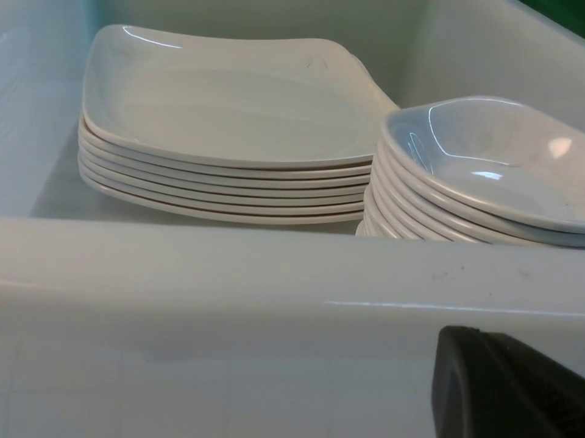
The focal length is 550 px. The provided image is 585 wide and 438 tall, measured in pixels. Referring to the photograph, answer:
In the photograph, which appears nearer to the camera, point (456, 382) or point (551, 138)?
point (456, 382)

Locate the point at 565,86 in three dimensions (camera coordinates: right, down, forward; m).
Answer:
(0.174, -0.085, 0.361)

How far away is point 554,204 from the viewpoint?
0.302 m

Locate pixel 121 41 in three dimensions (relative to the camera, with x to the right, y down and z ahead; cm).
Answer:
(-15.2, -15.8, 48.7)

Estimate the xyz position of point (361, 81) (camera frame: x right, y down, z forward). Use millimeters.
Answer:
(60, -122, 491)

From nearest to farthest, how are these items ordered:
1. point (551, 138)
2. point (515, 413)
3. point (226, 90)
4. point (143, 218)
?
point (515, 413) → point (551, 138) → point (143, 218) → point (226, 90)

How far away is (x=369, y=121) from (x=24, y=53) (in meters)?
0.257

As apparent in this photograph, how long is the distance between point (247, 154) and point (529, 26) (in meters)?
0.223

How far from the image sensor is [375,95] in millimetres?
465

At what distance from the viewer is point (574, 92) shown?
35.2cm

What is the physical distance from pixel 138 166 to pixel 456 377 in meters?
0.291

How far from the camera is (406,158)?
0.250 meters

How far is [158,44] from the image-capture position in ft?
1.670

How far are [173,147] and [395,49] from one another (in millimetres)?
307

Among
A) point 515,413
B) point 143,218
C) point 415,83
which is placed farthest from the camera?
point 415,83

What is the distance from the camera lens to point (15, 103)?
1.164 feet

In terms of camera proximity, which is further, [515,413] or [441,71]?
[441,71]

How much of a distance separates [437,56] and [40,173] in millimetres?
380

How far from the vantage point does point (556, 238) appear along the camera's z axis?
0.228 metres

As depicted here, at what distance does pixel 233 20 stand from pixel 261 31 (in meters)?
0.030

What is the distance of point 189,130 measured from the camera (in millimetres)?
415

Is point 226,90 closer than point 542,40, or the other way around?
point 542,40

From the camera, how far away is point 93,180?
1.185 feet
